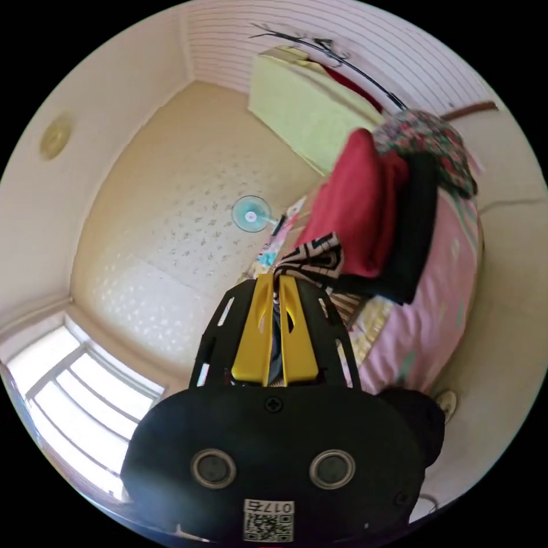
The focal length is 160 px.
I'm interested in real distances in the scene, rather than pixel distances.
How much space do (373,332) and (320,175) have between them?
201.5 centimetres

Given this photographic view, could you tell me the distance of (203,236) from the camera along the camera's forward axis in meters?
1.662

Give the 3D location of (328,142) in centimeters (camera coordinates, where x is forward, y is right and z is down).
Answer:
(131.2, 56.6, -136.5)

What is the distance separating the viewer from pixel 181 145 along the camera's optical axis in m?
1.301

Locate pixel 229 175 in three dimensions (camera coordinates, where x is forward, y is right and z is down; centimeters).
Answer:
(154.7, -47.4, -107.2)

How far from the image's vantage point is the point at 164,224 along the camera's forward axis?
1.525 metres

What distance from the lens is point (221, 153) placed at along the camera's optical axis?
1.451 m

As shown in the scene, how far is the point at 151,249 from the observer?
1.545 m

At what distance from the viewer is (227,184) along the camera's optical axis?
1570mm

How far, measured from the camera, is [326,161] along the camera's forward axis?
156.3 centimetres

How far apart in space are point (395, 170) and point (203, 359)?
34.9 centimetres

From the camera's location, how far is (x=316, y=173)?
5.629 ft

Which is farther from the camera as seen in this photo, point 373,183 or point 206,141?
point 206,141

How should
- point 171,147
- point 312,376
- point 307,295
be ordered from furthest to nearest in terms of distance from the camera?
point 171,147, point 307,295, point 312,376

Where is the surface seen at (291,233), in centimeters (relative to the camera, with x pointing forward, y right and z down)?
(104.9, 11.8, -26.3)

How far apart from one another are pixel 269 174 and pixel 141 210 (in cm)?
151.8

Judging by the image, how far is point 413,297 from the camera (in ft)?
0.617

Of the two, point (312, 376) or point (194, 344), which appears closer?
point (312, 376)

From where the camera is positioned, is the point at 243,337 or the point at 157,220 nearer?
the point at 243,337

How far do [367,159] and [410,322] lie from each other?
261mm

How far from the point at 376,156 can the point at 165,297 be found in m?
2.155

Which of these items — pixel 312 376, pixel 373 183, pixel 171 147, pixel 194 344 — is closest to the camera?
pixel 312 376

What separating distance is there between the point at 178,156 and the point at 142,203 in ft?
2.186
